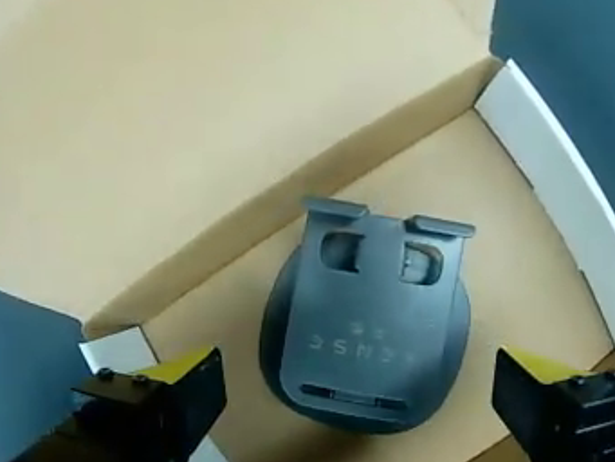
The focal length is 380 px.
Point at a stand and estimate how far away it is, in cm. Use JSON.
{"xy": [363, 340], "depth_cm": 14.0}
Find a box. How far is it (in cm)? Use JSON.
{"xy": [576, 221], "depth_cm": 14.6}
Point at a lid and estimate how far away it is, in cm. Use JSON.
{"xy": [199, 49], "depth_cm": 12.0}
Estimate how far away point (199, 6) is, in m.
0.120
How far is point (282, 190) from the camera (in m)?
0.133
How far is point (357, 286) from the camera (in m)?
0.144
